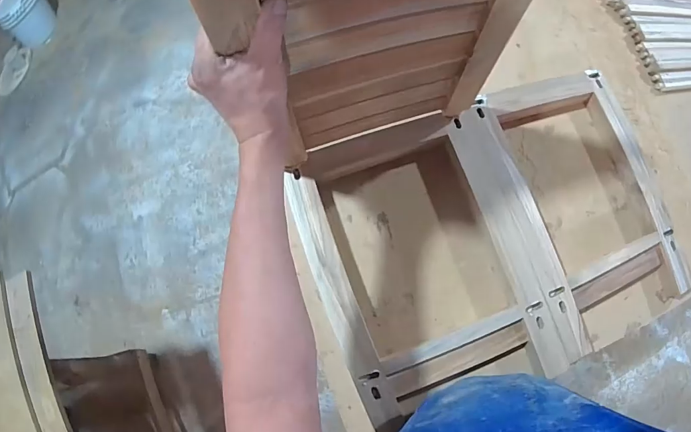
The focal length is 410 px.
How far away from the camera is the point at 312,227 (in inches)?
22.96

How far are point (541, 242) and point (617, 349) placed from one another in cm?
116.3

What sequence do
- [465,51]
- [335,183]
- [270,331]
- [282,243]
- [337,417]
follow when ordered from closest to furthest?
[270,331], [282,243], [465,51], [337,417], [335,183]

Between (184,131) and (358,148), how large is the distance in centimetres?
126.5

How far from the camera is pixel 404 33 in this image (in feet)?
1.253

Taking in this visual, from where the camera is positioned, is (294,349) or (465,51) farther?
(465,51)

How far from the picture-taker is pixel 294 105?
0.455 meters

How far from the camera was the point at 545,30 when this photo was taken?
69.4cm

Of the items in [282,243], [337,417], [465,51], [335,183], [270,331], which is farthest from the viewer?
[335,183]

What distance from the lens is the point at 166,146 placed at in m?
1.586

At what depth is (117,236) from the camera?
4.930ft

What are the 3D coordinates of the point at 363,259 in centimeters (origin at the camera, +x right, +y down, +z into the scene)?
(2.7, 6.4, 61.1)

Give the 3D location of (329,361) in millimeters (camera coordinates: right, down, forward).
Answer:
(-29, 215, 584)

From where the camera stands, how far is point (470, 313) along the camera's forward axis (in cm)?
58.7

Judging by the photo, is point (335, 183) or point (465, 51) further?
point (335, 183)

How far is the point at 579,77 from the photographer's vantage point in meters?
0.616

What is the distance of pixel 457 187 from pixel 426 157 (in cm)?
6.8

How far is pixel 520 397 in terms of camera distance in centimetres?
35.9

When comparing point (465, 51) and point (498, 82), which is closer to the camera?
point (465, 51)

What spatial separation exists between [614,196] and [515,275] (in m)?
0.270

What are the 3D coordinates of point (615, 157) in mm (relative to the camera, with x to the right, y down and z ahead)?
(494, -113, 629)

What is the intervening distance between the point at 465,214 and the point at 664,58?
0.600 meters

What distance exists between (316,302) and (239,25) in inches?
16.39
